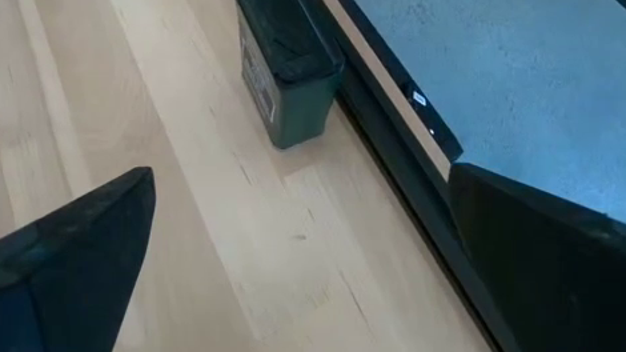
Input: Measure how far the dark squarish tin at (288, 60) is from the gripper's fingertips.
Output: 8.2 cm.
